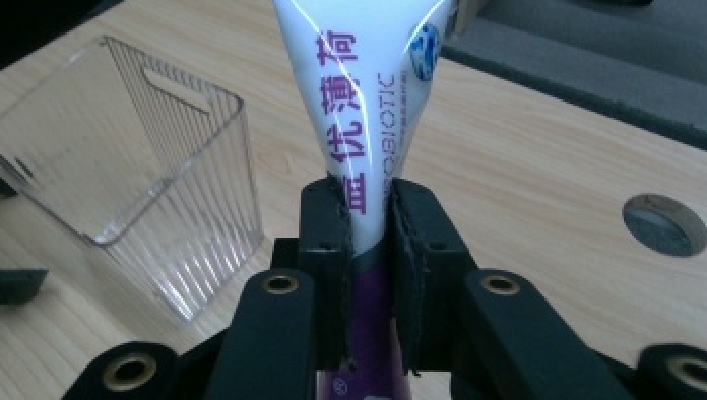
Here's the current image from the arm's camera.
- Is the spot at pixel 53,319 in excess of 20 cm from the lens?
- yes
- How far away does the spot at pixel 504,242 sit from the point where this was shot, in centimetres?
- around 29.7 cm
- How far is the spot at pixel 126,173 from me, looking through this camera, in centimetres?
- around 29.4 cm
